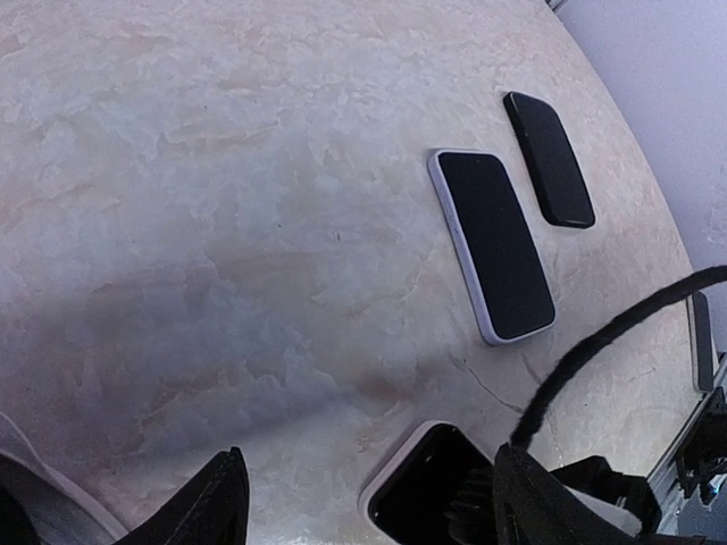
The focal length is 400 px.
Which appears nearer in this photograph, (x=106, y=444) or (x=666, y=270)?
(x=106, y=444)

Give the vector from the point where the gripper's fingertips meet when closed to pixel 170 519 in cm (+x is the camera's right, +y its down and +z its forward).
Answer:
(-3.9, -0.3, -3.3)

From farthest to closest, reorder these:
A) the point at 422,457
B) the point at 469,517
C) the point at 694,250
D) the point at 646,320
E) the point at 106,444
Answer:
the point at 694,250 → the point at 646,320 → the point at 422,457 → the point at 106,444 → the point at 469,517

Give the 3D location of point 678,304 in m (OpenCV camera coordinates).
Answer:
(0.413, 0.042, 0.414)

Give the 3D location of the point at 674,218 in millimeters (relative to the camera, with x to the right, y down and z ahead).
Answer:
(525, -93, 536)

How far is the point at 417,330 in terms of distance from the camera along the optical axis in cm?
24.7

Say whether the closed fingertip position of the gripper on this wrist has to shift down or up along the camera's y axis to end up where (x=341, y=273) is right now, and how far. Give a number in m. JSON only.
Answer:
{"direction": "up", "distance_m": 0.051}

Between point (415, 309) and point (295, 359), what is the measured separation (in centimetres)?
8.3

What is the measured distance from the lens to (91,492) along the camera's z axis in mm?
146

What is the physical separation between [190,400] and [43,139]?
0.186m

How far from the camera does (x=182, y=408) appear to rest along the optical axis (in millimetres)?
180

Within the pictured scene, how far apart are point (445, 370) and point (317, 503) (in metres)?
0.113

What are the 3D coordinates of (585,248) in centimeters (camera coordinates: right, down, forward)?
(21.5, -2.4, 35.0)

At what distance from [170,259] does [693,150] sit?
28.61 inches

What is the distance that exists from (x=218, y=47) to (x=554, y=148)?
32.4 cm

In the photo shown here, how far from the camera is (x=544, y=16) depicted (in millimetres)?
536

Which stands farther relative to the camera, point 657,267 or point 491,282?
point 657,267

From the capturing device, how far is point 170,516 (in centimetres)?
6.2

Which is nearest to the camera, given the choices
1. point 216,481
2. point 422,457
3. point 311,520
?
point 216,481

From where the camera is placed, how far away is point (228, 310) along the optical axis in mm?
206

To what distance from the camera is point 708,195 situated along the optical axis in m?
0.476

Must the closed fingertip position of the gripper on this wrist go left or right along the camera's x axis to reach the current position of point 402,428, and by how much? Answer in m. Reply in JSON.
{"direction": "right", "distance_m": 0.021}

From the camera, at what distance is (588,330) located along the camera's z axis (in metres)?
0.315

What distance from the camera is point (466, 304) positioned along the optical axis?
0.268m

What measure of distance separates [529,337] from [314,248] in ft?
0.569

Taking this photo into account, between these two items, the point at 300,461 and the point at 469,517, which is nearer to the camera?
the point at 469,517

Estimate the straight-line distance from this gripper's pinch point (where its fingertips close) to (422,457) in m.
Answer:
0.138
